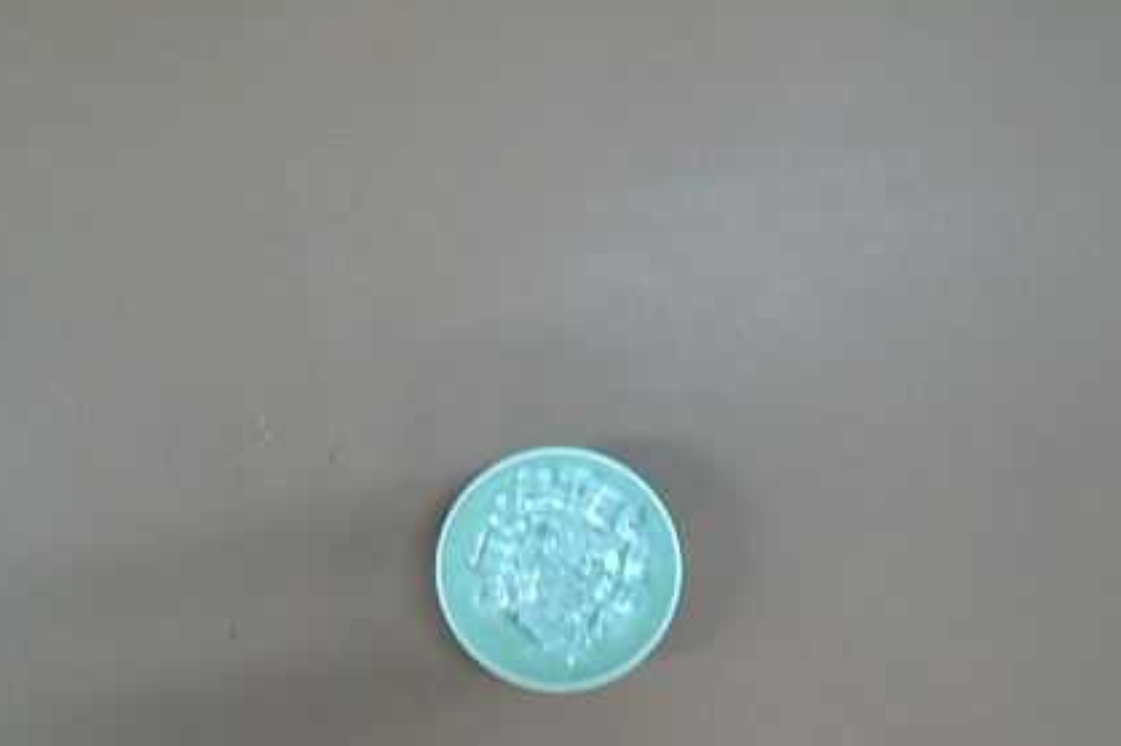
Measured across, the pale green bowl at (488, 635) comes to 13.4 centimeters.
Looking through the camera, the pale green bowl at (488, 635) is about 58.4 centimeters away.
